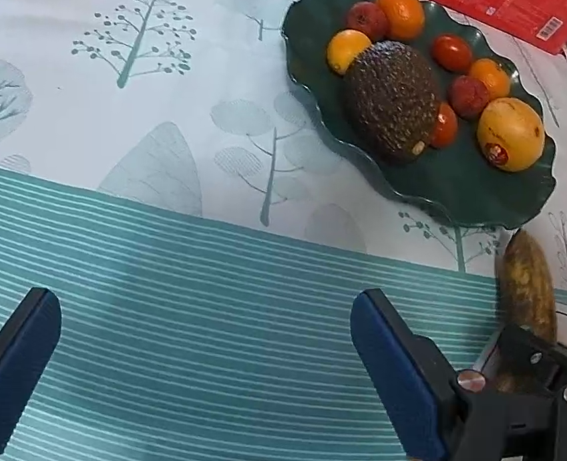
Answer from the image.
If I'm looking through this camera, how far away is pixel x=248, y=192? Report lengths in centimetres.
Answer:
21.9 cm
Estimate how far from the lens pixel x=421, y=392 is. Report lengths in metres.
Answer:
0.081 m
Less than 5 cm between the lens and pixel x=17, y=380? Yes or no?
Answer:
no
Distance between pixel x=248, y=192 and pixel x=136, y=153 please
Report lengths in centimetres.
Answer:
6.5 cm
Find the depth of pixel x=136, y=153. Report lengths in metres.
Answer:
0.210 m
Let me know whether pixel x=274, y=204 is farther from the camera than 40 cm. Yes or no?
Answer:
no
